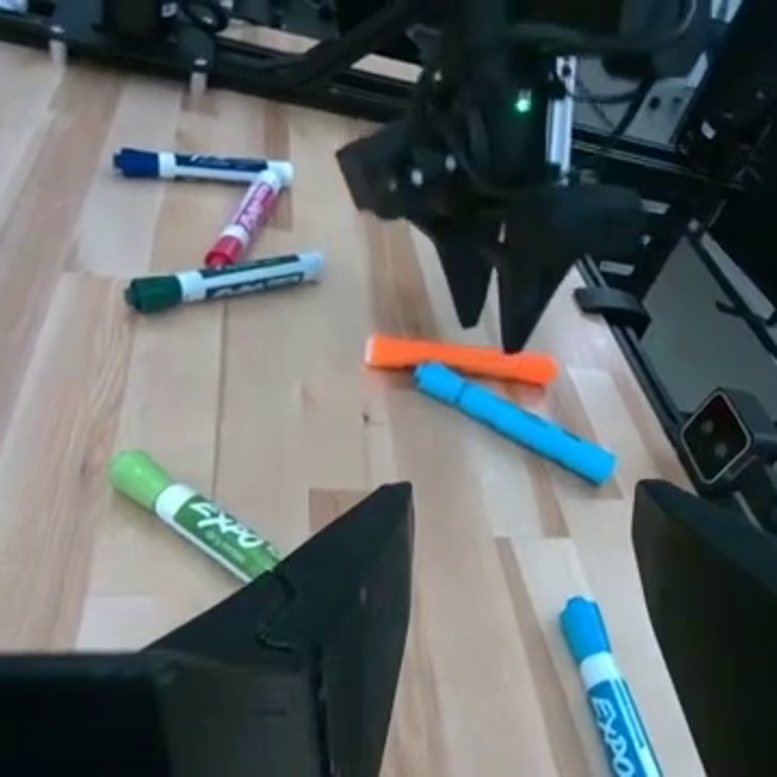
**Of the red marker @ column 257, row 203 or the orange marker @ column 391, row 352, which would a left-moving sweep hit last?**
the red marker

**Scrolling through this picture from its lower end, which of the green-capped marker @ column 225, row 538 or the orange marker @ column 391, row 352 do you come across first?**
the green-capped marker

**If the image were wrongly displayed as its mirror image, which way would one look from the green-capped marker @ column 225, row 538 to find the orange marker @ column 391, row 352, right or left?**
left

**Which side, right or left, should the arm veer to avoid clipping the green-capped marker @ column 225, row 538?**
right

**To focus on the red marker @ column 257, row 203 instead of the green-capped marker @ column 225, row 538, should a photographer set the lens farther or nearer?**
farther

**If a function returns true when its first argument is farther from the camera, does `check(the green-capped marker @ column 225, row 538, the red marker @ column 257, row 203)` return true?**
no

